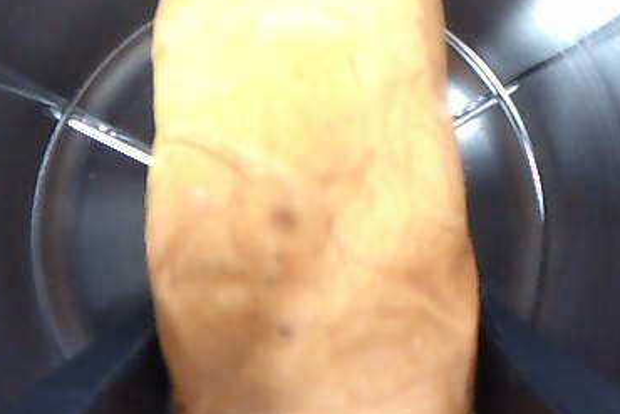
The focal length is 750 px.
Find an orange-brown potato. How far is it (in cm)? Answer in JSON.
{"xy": [305, 191], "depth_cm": 9.5}
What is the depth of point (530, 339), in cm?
10.4
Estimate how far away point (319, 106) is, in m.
0.097
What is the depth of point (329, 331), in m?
0.095
